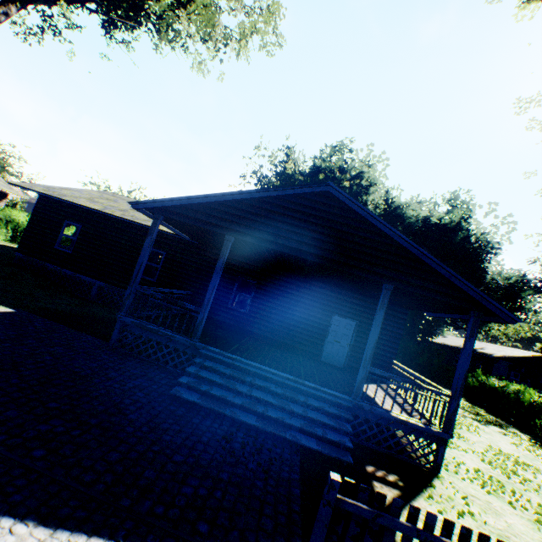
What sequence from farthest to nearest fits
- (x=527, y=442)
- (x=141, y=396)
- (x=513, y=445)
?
1. (x=527, y=442)
2. (x=513, y=445)
3. (x=141, y=396)

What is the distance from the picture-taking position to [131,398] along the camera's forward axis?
5.99 m

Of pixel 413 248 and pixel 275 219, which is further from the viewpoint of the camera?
pixel 275 219

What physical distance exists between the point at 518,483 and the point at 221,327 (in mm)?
11597

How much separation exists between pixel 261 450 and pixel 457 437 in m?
9.77

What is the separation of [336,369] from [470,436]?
6.61 metres

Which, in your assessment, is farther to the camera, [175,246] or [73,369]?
[175,246]

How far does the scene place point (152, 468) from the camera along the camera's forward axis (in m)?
4.20

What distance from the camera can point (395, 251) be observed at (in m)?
7.98

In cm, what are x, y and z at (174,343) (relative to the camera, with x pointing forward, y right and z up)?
(834, -296, -223)

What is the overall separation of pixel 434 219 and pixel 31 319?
4205cm

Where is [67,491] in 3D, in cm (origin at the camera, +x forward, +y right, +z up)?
(338, -254, -275)

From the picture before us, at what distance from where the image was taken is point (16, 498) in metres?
3.09

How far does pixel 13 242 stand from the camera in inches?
784

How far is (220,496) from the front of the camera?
13.4 feet

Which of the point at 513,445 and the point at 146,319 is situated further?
the point at 513,445

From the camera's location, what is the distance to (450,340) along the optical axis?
4662 centimetres

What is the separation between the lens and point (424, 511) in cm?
539

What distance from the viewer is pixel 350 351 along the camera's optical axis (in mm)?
12492

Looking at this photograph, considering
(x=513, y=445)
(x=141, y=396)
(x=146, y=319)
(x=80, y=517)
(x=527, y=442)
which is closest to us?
(x=80, y=517)

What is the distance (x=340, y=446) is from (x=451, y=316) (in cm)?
606

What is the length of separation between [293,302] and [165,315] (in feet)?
18.8

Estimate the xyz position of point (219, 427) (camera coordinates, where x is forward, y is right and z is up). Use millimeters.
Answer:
(5992, -1133, -3455)
